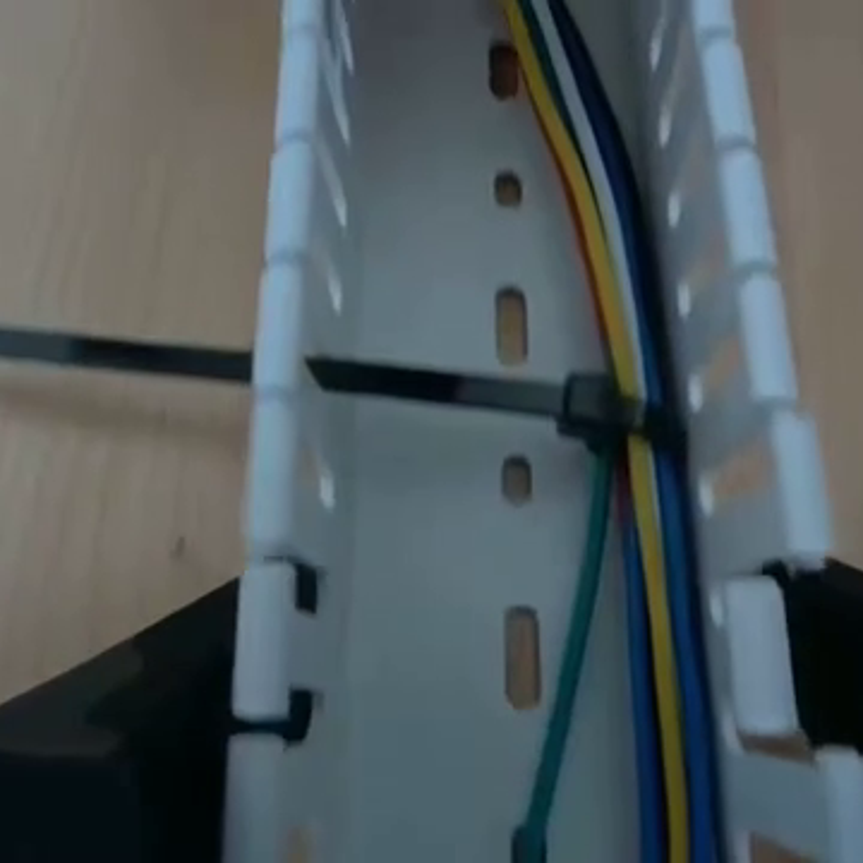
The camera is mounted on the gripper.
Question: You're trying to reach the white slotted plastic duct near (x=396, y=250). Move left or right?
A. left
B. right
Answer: A

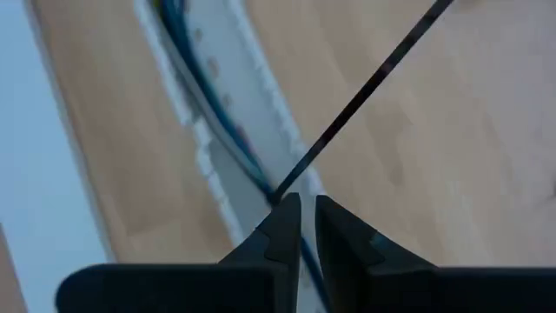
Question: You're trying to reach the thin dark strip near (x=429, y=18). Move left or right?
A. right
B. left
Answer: A

